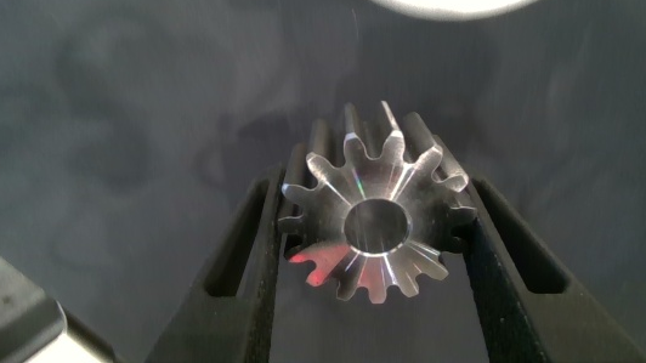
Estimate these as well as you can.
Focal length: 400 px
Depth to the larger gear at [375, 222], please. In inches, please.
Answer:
The larger gear at [375, 222] sits about 3.9in away.
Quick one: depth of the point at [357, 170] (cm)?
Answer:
About 9.3cm from the camera.
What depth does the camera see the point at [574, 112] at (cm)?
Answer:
16.3cm or so.
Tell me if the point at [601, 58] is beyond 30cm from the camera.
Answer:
No
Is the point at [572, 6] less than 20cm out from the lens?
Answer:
Yes
